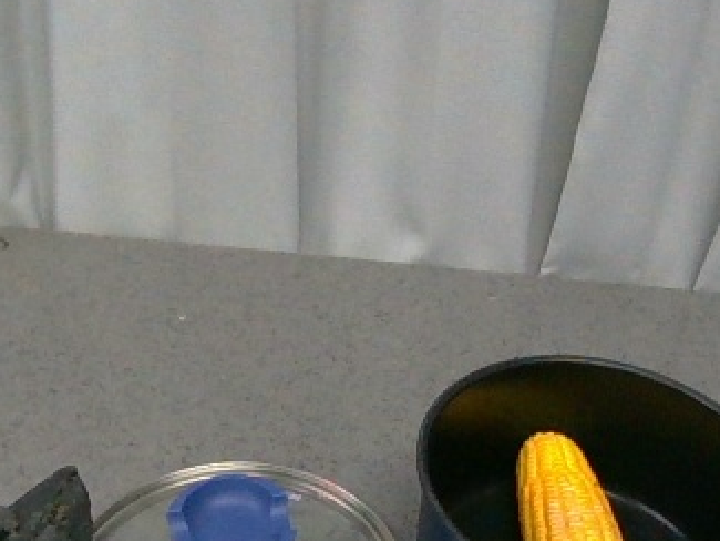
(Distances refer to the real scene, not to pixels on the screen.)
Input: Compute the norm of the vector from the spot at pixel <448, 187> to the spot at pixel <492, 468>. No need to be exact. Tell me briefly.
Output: Estimated: 27 cm.
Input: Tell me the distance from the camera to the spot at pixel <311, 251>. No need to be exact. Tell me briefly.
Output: About 74 cm.
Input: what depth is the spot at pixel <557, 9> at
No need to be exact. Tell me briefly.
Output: Roughly 62 cm from the viewpoint.
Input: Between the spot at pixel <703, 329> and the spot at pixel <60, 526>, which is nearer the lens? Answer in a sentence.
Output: Pretty sure it's the spot at pixel <60, 526>.
